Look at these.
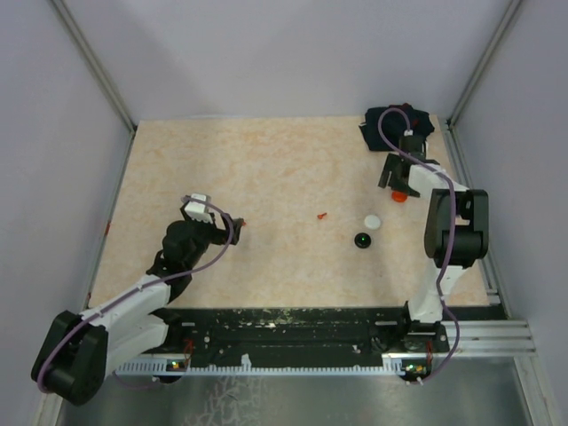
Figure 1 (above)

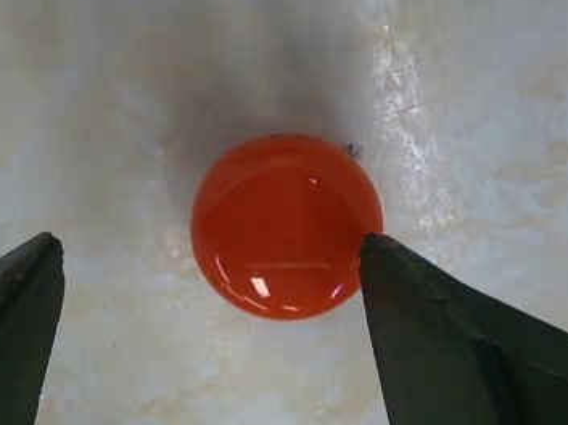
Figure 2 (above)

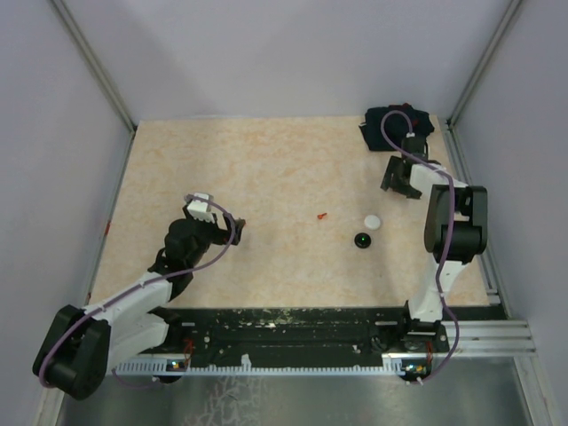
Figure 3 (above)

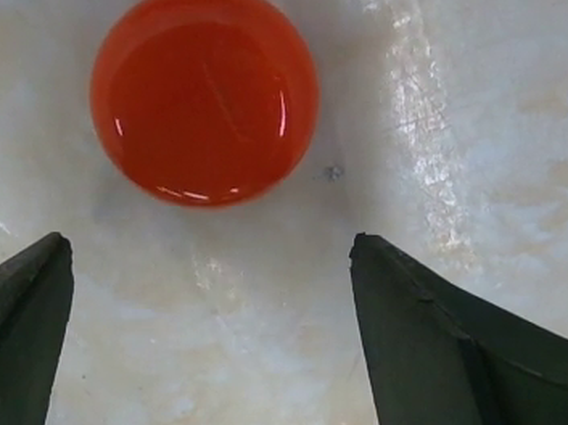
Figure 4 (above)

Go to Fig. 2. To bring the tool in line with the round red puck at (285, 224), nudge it right.
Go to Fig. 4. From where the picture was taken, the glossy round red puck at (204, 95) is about 12.8 centimetres away.
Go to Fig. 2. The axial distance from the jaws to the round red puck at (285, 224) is 0.6 centimetres.
